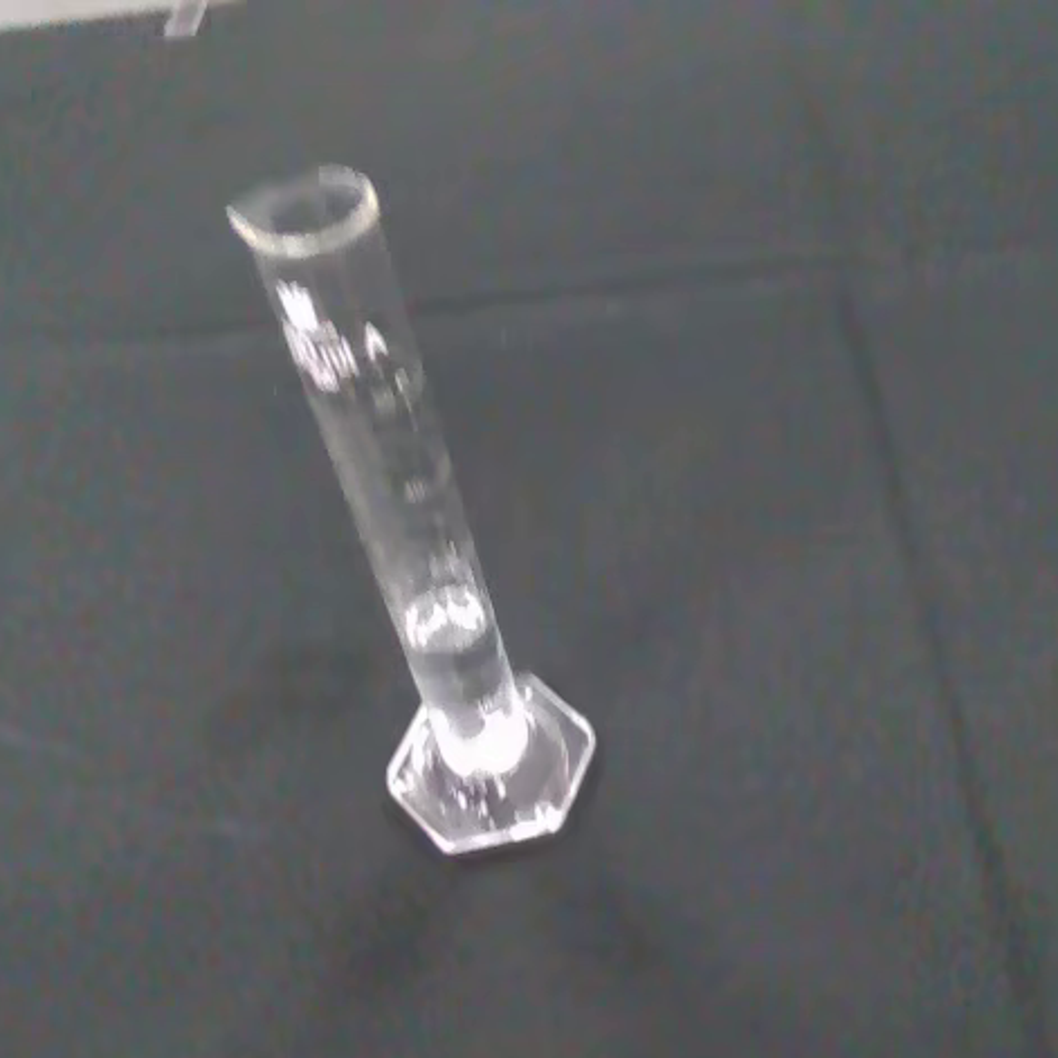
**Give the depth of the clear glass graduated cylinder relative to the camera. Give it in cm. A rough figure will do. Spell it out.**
Twenty-seven centimetres.

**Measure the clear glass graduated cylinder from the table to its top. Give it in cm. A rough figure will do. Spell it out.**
Nineteen centimetres.

